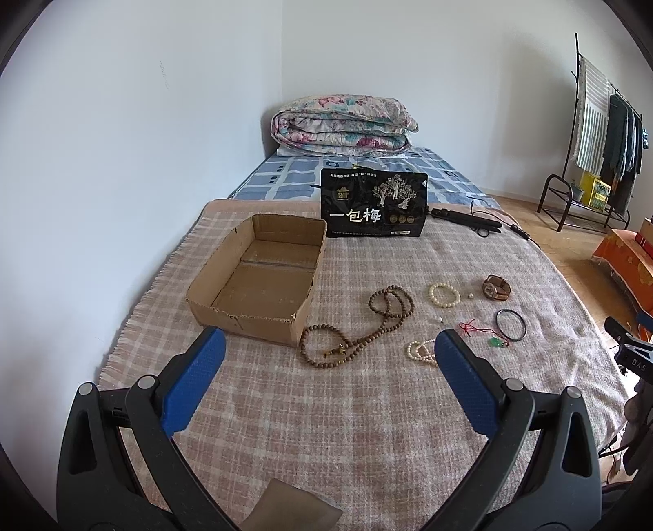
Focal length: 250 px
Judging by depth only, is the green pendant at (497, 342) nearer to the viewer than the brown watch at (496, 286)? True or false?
True.

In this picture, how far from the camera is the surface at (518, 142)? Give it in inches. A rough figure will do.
57in.

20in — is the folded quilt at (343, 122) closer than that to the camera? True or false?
False.

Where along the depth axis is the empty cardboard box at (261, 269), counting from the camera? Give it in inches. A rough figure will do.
18in.

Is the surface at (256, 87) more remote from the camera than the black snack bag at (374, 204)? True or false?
True.

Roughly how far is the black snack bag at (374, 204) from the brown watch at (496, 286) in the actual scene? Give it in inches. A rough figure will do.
12in.

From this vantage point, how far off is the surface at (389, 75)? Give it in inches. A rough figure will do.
52in.

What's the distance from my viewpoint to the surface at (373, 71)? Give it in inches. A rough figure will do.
51in.

